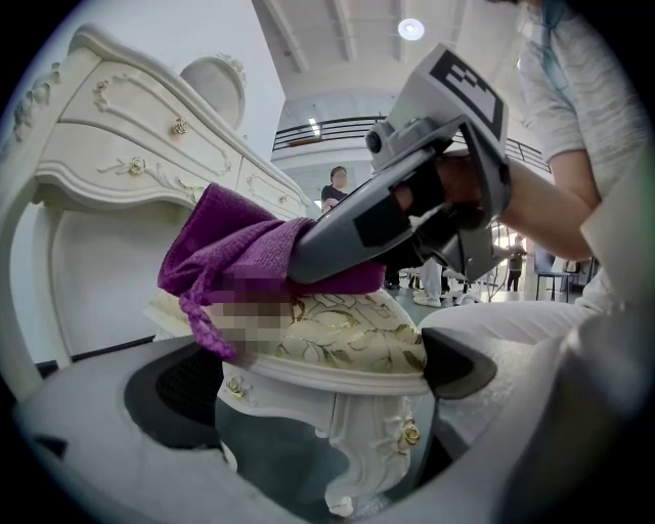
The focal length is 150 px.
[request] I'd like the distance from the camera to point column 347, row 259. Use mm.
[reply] Roughly 99 mm from the viewpoint.
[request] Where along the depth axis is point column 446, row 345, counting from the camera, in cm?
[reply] It's roughly 5.7 cm from the lens.
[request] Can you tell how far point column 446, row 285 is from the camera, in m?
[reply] 1.821 m from the camera.
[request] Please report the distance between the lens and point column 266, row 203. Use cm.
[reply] Estimated at 48.6 cm.
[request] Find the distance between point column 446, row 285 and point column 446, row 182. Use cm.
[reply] Best guess: 237.2 cm.
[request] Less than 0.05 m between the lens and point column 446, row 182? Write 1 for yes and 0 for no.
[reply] 0
